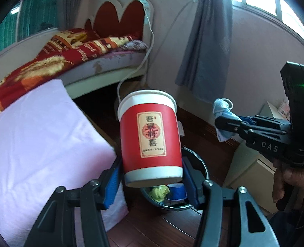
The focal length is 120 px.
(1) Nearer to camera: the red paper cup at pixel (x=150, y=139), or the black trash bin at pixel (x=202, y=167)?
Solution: red paper cup
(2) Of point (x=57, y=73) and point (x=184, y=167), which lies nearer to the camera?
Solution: point (x=184, y=167)
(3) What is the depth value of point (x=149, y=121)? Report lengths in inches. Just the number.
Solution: 3.9
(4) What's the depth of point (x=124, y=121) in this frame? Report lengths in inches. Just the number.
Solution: 4.3
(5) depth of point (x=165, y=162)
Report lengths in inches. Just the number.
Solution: 3.4
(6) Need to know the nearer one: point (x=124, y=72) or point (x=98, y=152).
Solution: point (x=98, y=152)
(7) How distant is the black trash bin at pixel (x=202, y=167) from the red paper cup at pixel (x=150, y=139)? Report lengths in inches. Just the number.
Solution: 14.7
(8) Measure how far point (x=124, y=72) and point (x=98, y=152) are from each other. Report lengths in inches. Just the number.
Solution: 31.2
